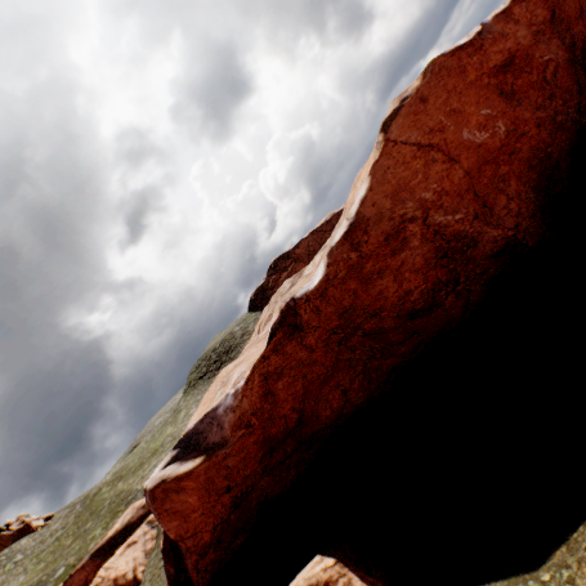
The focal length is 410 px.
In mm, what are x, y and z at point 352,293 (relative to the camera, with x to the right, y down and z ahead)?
(2420, -35, 16915)

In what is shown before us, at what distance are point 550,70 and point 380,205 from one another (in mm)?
12271

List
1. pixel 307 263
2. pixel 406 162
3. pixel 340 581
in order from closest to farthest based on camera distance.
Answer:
pixel 340 581 → pixel 406 162 → pixel 307 263

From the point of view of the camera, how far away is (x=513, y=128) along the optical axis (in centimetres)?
1788

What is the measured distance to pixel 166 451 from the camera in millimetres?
46850

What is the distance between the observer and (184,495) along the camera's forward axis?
18.8 meters

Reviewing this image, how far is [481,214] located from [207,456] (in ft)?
51.8

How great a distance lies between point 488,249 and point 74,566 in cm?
4546

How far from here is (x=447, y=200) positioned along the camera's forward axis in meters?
16.7

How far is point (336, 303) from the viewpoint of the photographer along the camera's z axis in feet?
56.1

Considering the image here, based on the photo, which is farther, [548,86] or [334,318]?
[548,86]

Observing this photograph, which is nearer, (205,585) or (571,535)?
(571,535)

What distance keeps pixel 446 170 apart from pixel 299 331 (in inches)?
354

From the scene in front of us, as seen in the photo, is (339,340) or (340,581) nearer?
(340,581)

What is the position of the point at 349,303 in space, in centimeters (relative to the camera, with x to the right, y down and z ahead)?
(234, 39, 1714)

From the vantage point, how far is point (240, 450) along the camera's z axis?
60.4 ft

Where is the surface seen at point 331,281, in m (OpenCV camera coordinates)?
(1.55, -0.50, 16.59)

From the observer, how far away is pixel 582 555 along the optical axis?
8.92m

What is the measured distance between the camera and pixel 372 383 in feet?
64.2

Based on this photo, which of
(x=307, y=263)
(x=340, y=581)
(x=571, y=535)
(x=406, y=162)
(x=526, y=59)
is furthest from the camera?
(x=307, y=263)

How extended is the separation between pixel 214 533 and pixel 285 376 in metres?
8.72

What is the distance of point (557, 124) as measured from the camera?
752 inches

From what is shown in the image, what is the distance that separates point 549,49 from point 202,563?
98.9 ft
